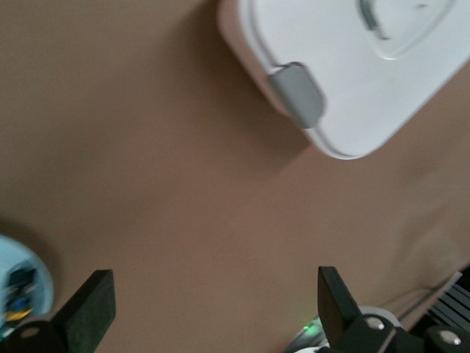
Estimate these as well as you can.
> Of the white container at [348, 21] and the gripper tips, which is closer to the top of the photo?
the white container at [348, 21]
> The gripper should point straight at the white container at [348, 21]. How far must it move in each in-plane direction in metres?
0.112 m right, 0.162 m up
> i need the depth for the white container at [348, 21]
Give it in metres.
0.321 m
